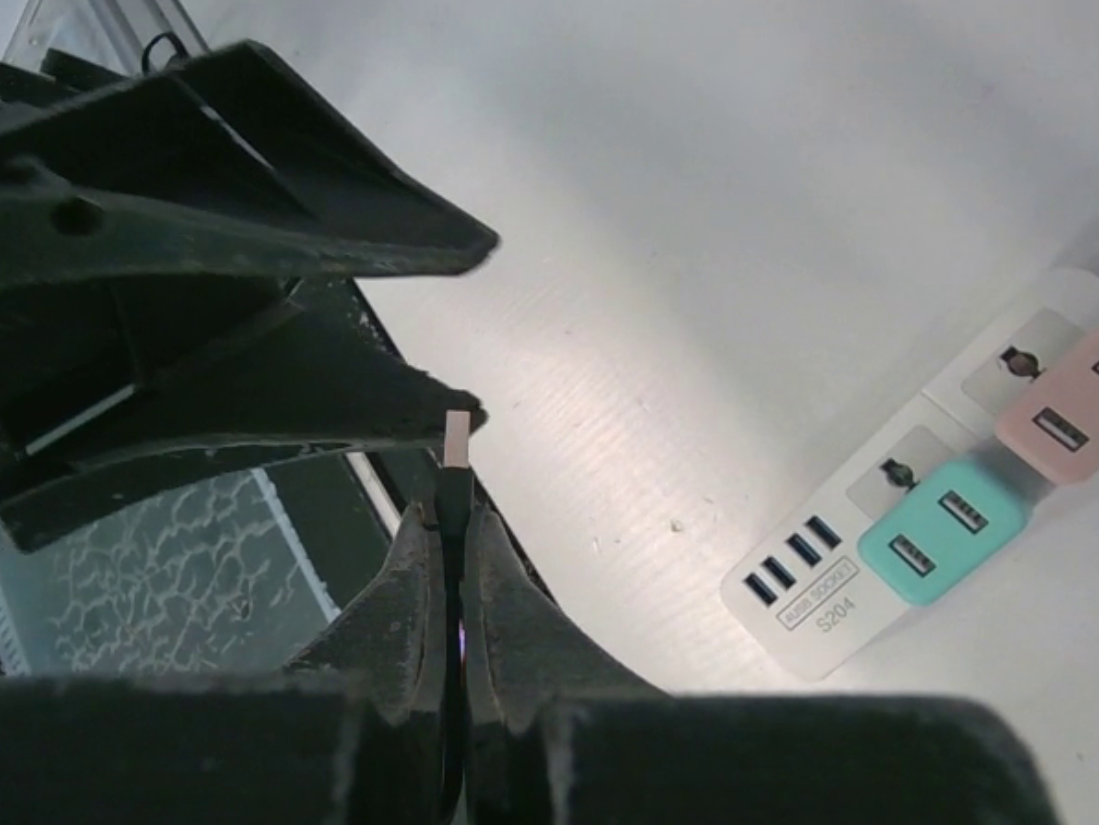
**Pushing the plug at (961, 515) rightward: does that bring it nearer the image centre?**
No.

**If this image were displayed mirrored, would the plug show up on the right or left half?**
Left.

